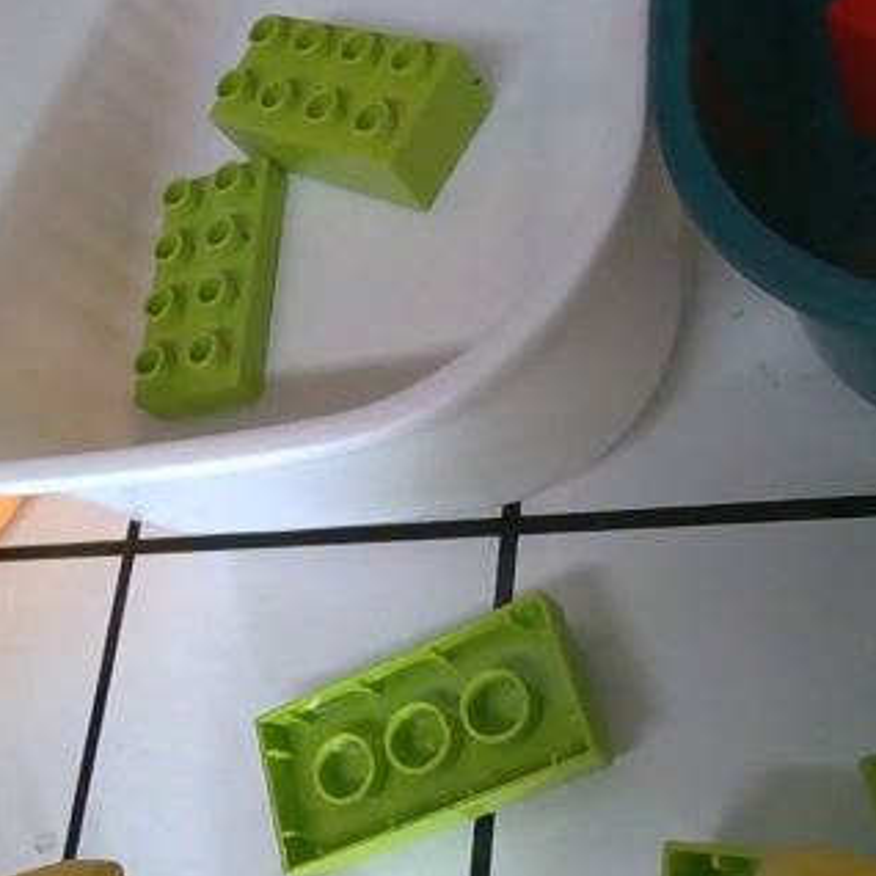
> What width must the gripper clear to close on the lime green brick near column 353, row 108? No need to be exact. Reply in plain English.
Roughly 0.03 m.
